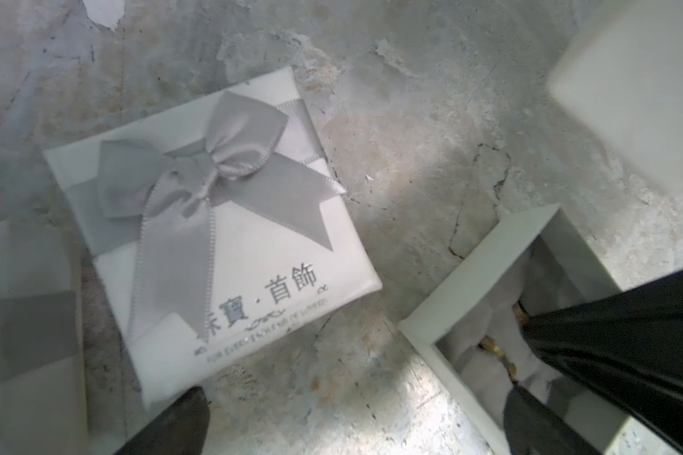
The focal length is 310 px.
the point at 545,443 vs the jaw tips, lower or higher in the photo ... lower
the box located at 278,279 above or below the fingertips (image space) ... above
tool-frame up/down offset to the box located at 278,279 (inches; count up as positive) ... 1.3
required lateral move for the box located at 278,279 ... left
